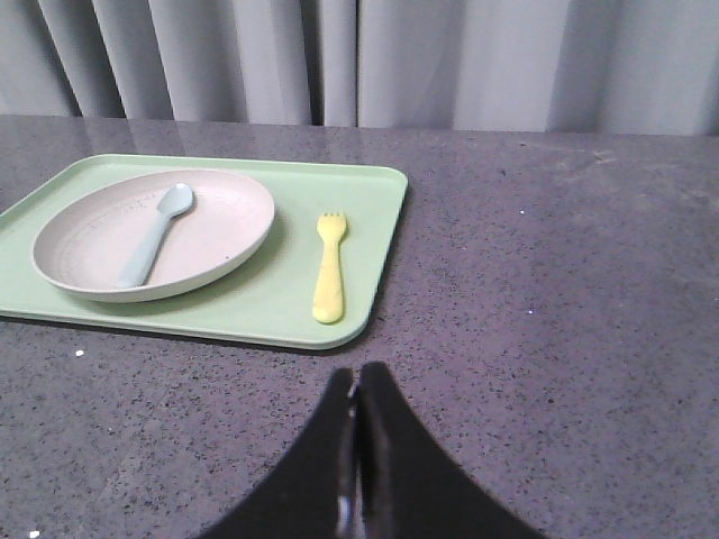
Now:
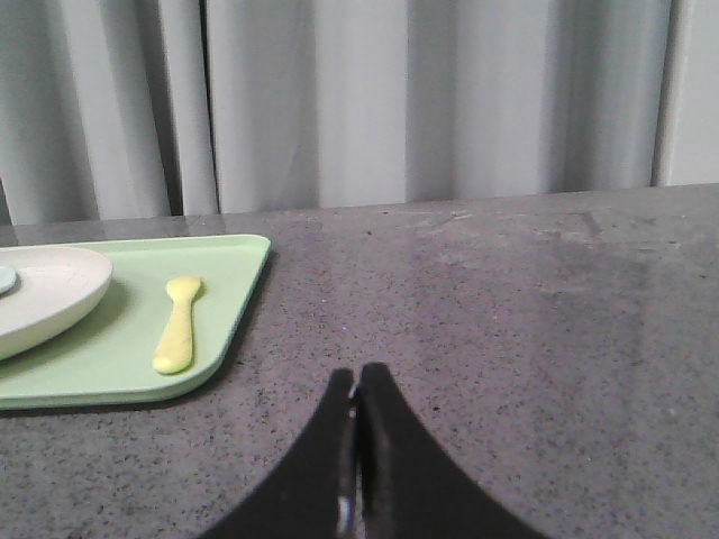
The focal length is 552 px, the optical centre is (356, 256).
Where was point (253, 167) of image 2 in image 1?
[393, 83]
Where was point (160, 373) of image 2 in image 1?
[318, 321]
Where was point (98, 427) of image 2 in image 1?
[274, 365]
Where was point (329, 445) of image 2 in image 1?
on the gripper
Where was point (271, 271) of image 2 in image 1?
[407, 212]
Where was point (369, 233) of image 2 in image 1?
[503, 172]
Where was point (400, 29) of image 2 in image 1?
out of view
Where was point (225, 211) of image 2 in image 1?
[362, 125]
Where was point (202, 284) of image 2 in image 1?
[347, 224]
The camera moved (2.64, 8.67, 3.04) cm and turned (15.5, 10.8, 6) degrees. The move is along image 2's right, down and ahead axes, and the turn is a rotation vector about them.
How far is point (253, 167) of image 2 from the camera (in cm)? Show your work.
In image 1: (393, 83)
Lens distortion: small
With the camera's turn undone = (393, 83) rotated by (-15.5, -10.8, -6) degrees = (279, 240)
Disparity in y = 240 - 167 = 73 px
Pixels from centre = 240 - 256 = -16 px
Depth = (focal length × move down - pixels from centre × move ahead) / disparity = (552 × 8.67 - (-16) × 3.04) / 73 = (4785.84 - (-48.64)) / 73 = 4834.48 / 73 = 66.2 cm
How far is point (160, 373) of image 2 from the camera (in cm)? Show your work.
In image 1: (318, 321)
Lens distortion: small
With the camera's turn undone = (318, 321) rotated by (-15.5, -10.8, -6) degrees = (220, 496)
Disparity in y = 496 - 373 = 123 px
Pixels from centre = 496 - 256 = 240 px
Depth = (focal length × move down - pixels from centre × move ahead) / disparity = (552 × 8.67 - 240 × 3.04) / 123 = (4785.84 - 729.6) / 123 = 4056.24 / 123 = 33.0 cm
